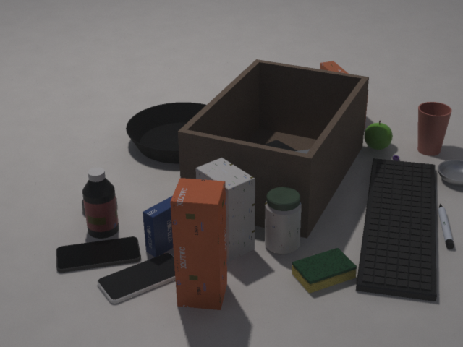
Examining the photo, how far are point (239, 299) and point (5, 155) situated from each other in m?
0.72

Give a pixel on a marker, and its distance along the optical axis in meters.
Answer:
[445,228], 1.349 meters

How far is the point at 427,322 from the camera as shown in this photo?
45.47 inches

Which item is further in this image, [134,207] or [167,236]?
[134,207]

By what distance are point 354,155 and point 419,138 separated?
150 mm

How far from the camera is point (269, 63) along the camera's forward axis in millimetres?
1631

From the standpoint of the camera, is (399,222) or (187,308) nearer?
(187,308)

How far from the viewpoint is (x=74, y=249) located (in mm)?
1317

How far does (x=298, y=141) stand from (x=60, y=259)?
2.071 feet

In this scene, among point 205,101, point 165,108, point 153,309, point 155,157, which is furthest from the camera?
point 205,101

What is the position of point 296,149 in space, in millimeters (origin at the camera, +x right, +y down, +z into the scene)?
(146, -54, 1634)

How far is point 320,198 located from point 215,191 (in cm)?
33.7

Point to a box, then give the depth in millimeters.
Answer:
(200, 243), 1120 millimeters

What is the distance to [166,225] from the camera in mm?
1294

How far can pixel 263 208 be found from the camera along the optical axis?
4.458 ft

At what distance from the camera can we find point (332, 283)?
1228 mm

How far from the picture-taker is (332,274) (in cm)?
121.9

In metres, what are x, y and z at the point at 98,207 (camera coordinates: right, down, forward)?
(-0.240, 0.061, 1.322)

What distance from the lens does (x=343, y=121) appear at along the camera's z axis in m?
1.42
